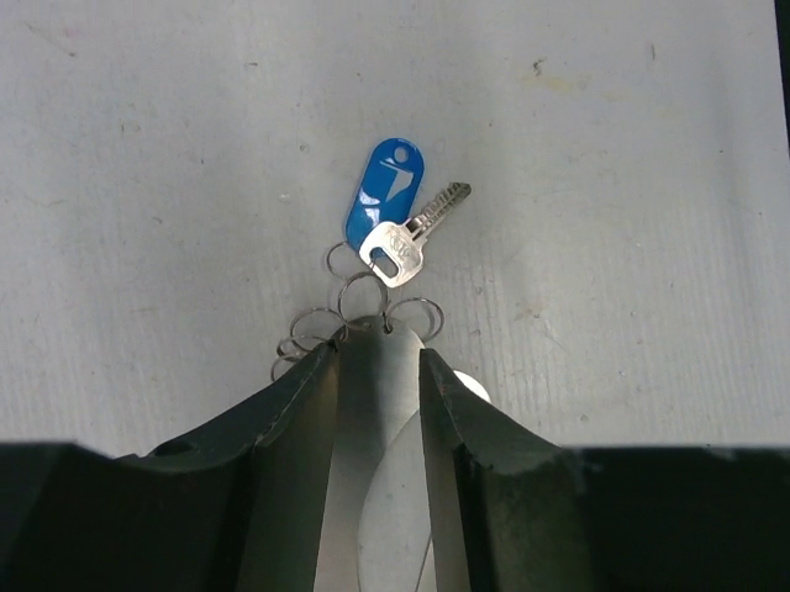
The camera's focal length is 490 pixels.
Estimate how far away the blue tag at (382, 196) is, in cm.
20.0
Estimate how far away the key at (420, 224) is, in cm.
20.2
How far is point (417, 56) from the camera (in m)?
0.198
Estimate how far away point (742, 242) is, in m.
0.212
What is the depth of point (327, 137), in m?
0.197
